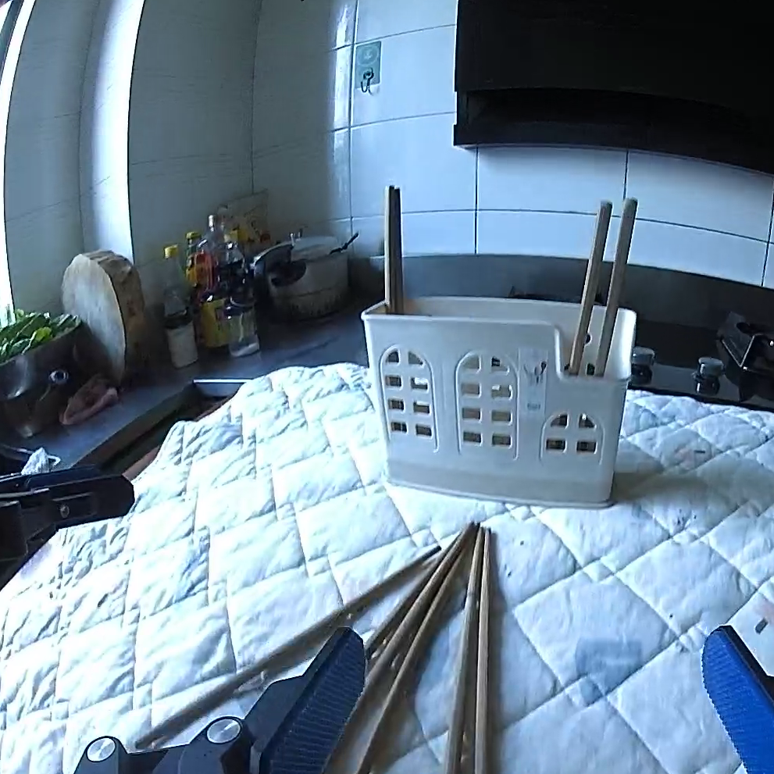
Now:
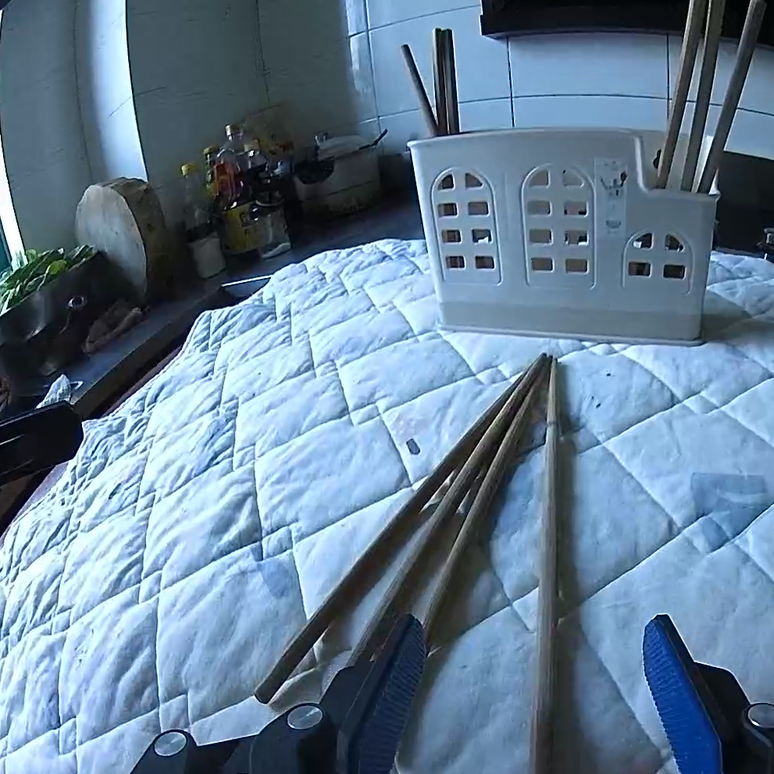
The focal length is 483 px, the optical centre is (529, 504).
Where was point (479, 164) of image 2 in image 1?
[420, 345]
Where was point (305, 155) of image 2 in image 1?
[279, 256]
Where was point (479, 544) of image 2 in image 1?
[406, 695]
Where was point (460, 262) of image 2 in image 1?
[403, 428]
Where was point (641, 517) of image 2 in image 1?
[532, 678]
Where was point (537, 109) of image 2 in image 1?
[499, 224]
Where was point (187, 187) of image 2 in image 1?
[168, 271]
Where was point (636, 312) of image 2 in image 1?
[552, 480]
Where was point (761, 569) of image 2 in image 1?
[624, 721]
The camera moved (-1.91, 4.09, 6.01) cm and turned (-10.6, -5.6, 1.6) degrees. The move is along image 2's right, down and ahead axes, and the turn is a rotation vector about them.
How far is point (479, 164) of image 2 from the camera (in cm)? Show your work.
In image 1: (420, 345)
Lens distortion: too large to triangulate
Estimated depth ≈ 24.0 cm
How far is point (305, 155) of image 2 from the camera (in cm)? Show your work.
In image 1: (279, 256)
Lens distortion: too large to triangulate
Estimated depth ≈ 69.0 cm
